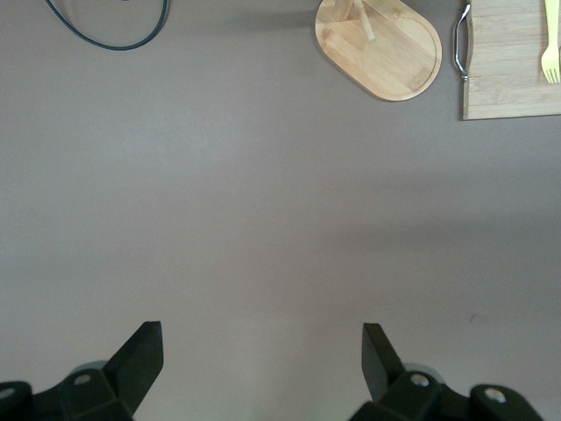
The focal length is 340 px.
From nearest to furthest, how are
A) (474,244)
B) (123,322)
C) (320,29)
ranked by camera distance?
(320,29)
(474,244)
(123,322)

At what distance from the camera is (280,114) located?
22.72 inches

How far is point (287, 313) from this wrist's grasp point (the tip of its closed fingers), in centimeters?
48.8

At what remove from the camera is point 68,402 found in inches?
3.72

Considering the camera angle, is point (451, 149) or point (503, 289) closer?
point (451, 149)

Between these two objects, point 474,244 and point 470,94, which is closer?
point 470,94

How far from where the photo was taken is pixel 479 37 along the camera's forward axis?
20.93 inches

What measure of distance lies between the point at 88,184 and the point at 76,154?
0.183 feet

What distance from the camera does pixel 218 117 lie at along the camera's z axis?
58.1cm

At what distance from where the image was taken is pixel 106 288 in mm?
640

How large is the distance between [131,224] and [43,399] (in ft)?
1.824

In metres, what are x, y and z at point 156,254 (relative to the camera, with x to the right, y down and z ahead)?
(-0.234, 0.075, 0.626)

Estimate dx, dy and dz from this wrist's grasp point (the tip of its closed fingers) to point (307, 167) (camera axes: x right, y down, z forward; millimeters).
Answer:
(52, -144, 426)

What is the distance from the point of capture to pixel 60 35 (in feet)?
1.864

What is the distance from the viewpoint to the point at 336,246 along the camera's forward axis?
24.08 inches

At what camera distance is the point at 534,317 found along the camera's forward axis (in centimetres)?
62.1

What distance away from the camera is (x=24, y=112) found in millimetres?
591

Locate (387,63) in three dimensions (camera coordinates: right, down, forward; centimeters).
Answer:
(16.9, -24.6, 55.1)

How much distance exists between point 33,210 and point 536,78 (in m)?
0.892

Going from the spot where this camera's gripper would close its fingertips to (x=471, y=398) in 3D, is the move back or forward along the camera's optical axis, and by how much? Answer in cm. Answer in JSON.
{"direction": "back", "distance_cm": 6.5}

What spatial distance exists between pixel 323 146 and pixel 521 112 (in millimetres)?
325

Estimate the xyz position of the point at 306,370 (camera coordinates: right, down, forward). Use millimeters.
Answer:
(45, 302, 655)

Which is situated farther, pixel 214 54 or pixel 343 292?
pixel 343 292

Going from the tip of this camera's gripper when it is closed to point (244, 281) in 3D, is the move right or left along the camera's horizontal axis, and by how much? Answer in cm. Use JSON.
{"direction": "left", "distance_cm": 6.2}

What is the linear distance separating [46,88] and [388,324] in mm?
741

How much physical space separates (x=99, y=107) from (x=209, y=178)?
225 millimetres

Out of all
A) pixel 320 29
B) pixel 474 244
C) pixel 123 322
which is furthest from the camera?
pixel 123 322
